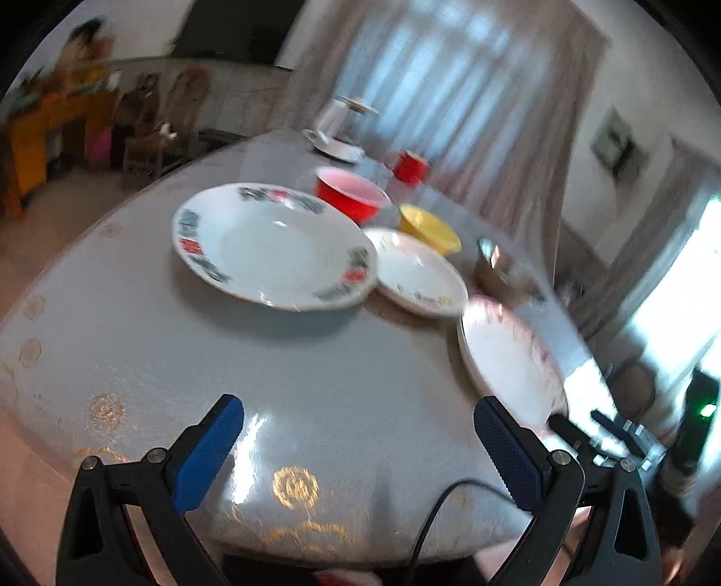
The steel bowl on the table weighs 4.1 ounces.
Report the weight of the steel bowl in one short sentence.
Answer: The steel bowl weighs 4.1 ounces.
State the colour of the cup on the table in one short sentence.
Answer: The cup is red.
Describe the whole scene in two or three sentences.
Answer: A black gripper with blue pads reaches over a shiny grey table holding several plates, bowls and a cup. Behind the table, long curtains cover a window, and light comes in from another window on the right. A wooden desk and chair stand in the background on the left.
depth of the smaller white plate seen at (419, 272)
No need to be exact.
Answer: It's roughly 370 millimetres from the lens.
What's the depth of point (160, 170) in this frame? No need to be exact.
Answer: About 1434 millimetres.
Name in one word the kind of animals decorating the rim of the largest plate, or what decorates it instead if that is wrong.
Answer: Flowers
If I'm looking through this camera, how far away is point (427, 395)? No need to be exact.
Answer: 238 millimetres from the camera.
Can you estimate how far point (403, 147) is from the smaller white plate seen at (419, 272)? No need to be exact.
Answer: Close to 1760 millimetres.
